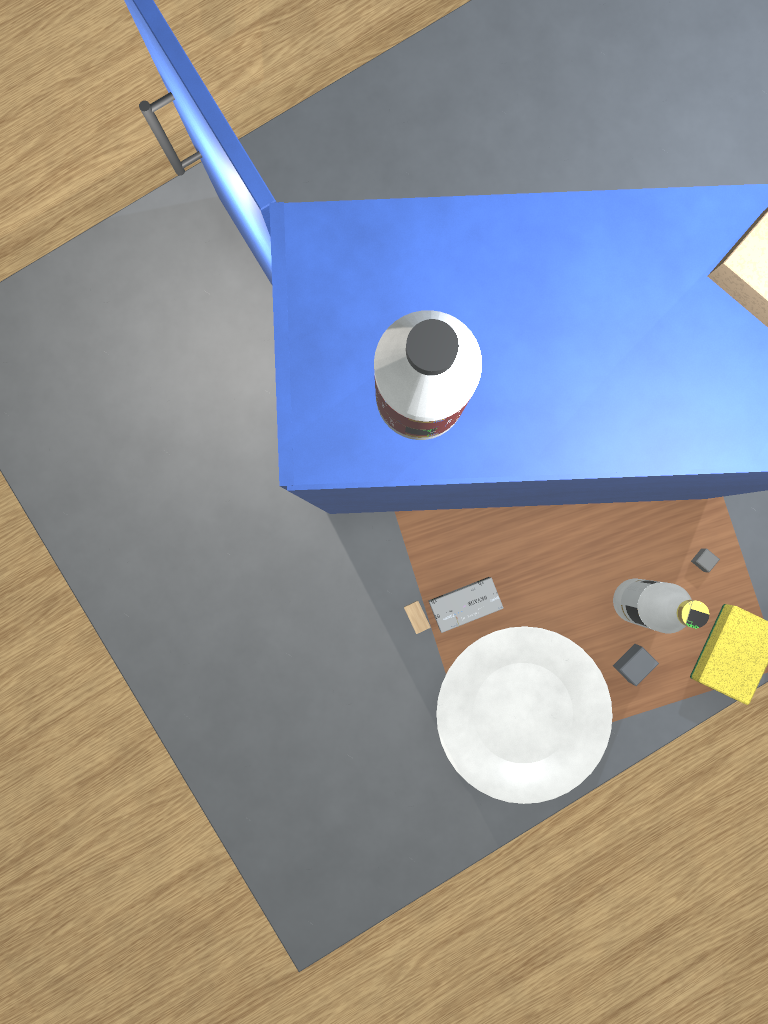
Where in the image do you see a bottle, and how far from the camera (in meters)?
(425, 373), 0.510 meters

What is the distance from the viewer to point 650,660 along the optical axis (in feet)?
3.77

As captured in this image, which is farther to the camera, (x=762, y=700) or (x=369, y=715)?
(x=762, y=700)

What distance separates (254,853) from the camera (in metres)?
1.18

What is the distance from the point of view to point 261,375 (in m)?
1.20

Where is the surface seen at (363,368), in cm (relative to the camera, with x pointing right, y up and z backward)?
(-1.6, 11.0, -67.4)

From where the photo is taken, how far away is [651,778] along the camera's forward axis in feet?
6.28

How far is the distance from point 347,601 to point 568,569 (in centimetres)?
30.2

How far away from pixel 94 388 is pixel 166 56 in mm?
593

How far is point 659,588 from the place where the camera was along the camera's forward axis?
1.04 meters

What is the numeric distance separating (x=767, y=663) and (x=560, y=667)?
266 mm

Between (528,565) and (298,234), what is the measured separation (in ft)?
2.11

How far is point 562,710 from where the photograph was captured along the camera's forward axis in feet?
3.87

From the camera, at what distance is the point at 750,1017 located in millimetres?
1894

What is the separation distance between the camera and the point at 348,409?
26.50 inches

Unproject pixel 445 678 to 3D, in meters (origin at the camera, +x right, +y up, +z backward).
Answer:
(0.082, -0.221, -1.170)

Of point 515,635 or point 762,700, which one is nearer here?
point 515,635

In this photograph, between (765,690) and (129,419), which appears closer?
(129,419)
